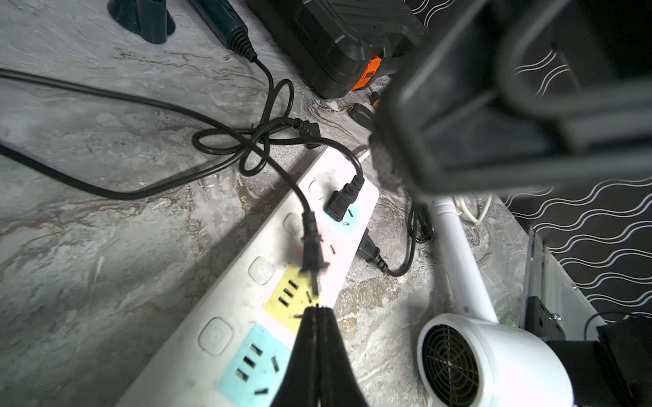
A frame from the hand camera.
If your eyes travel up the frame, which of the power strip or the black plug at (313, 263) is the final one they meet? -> The black plug.
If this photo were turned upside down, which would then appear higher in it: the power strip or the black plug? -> The power strip.
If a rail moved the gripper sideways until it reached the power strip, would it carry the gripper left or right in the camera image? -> Left.
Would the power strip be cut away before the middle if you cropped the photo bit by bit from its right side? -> No.
